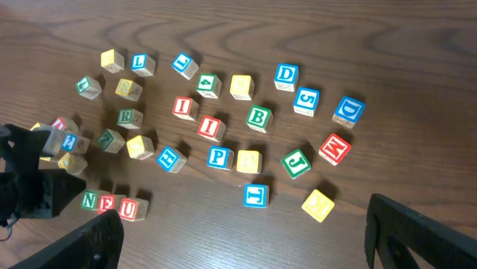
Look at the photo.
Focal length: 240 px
Question: quick check: the yellow cube near (318, 205) left or right of the tool tip
Answer: Right.

Question: If the hand keeps moving straight where it points, how far until the fingertips are level with the block near (348, 111)?
Answer: 0.234 m.

Question: What's the camera depth reading for the yellow cube near (318, 205)?
Answer: 0.306 m.

Question: Which way should the end effector shift to line up with the block near (348, 111), left or right?
Answer: Right.

